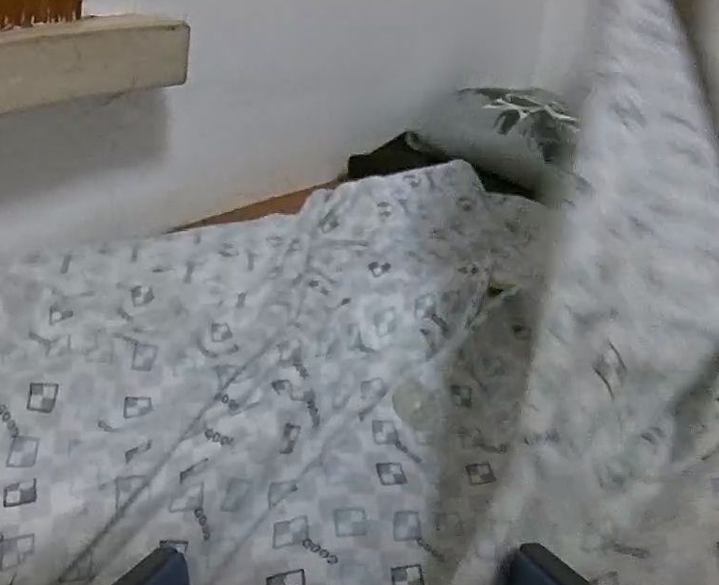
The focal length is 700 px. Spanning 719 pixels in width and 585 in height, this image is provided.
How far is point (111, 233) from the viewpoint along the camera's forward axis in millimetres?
328

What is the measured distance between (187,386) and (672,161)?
0.179 m

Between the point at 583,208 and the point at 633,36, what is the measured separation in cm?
9.0

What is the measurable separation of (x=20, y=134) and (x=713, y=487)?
285 mm

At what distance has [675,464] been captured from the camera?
7.35 inches

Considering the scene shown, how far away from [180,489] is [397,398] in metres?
0.083

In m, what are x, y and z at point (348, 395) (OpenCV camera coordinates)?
(-0.003, 0.033, 0.227)

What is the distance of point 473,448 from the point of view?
21.5 cm

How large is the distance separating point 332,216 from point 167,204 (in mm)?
86

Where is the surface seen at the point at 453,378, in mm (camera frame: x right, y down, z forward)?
(33, 30, 247)

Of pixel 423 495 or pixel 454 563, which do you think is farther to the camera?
pixel 423 495

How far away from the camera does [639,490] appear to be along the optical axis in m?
0.177

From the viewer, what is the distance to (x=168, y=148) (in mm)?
343

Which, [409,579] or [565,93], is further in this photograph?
[565,93]

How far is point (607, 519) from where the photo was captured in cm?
16.9

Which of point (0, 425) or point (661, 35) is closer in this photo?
point (0, 425)

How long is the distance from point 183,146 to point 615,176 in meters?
0.222

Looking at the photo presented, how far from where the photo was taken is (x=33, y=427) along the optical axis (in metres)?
0.183

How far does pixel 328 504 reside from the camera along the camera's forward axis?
0.596 ft

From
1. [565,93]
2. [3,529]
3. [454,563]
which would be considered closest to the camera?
[3,529]

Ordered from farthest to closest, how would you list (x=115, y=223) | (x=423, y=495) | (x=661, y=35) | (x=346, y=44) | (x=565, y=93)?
(x=565, y=93) → (x=346, y=44) → (x=115, y=223) → (x=661, y=35) → (x=423, y=495)

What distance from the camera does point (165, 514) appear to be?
167mm

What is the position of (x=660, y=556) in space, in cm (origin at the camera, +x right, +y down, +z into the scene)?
(7.9, 6.6, 16.2)
